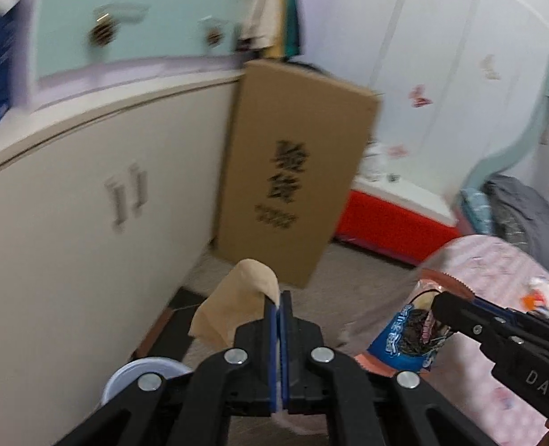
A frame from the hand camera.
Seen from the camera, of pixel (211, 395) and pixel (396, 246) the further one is pixel (396, 246).
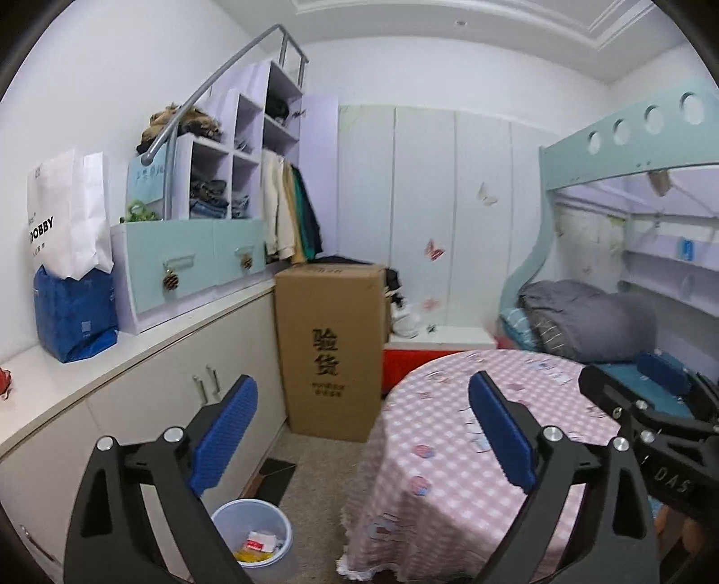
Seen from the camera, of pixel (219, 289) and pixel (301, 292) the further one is pixel (301, 292).
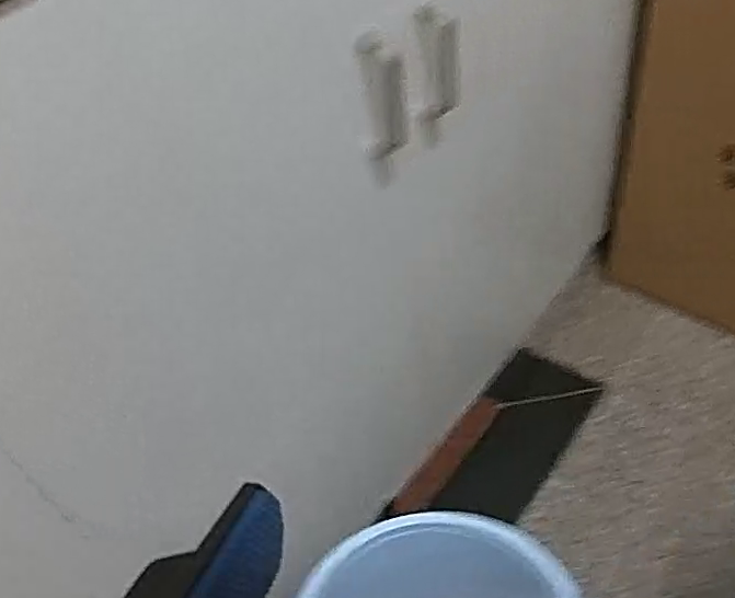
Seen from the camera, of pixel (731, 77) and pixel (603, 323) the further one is pixel (603, 323).
